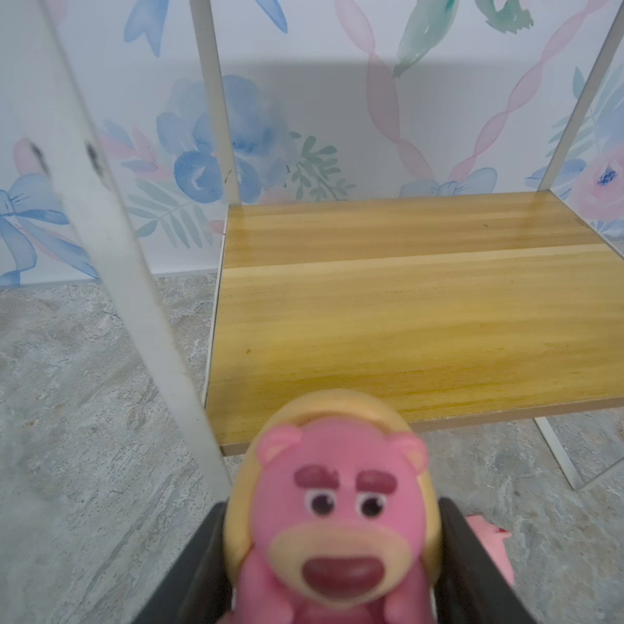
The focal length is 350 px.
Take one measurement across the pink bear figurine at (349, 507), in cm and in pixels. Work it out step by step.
Physical size ≈ 4.7 cm
Edge pixels: (228, 507), (438, 507)
Size in the image = 438 − 228 = 210 px
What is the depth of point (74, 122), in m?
0.065
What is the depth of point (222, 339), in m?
0.195
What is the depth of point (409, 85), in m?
0.402
